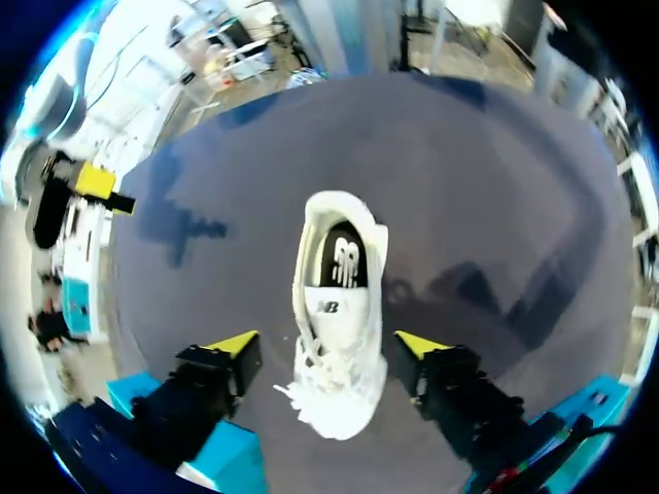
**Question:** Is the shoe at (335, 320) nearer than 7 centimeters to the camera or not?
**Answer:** No.

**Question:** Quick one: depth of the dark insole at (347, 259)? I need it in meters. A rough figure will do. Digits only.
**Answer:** 0.24

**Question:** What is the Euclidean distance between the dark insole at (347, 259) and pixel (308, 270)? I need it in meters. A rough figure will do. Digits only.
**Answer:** 0.05

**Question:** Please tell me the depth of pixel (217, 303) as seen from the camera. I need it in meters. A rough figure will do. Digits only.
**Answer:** 0.31

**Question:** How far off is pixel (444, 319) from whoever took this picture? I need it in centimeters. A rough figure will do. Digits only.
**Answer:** 24

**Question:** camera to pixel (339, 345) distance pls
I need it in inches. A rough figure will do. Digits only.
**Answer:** 7

